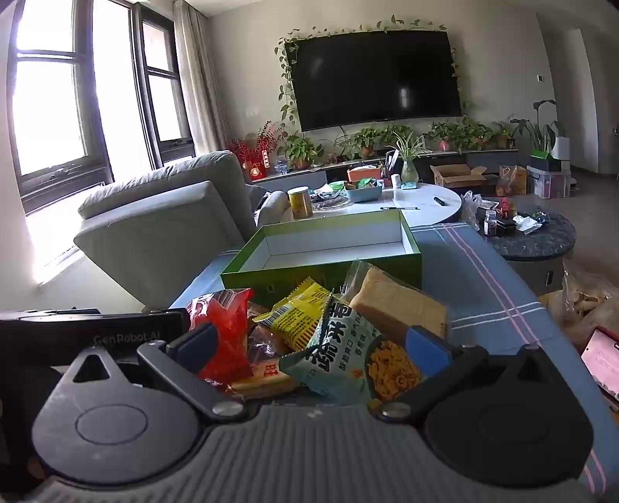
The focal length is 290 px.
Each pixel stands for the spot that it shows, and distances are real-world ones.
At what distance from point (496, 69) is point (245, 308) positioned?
324.2 centimetres

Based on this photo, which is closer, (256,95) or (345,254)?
(345,254)

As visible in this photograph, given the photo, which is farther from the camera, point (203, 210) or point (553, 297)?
point (203, 210)

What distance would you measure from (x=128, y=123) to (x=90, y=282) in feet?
3.650

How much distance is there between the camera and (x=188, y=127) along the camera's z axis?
7.066 feet

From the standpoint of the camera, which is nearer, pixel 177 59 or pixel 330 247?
pixel 330 247

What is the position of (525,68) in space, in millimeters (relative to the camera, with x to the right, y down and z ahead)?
(2296, -2039, 1932)

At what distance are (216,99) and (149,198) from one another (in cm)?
206.5

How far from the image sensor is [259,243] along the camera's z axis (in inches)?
20.94

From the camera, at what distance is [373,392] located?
0.598ft

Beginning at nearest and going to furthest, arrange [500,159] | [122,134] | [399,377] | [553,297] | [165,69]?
[399,377]
[553,297]
[122,134]
[165,69]
[500,159]

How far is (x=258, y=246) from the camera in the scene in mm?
525

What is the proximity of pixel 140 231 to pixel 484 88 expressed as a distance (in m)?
3.067

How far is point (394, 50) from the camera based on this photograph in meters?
2.042

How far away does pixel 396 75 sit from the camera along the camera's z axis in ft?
7.051

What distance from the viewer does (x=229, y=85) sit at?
7.547 feet

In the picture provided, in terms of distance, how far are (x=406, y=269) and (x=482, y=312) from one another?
0.110 meters

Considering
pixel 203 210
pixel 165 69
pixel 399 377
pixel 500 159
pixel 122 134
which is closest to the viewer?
pixel 399 377

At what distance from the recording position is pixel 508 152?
2170 mm

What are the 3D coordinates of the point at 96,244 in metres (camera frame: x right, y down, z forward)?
(-0.655, -0.039, 0.690)

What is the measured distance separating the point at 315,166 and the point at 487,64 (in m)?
2.123

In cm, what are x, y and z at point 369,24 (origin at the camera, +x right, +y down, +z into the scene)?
(52.3, -215.6, 197.5)

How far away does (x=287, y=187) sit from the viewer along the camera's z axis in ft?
8.152
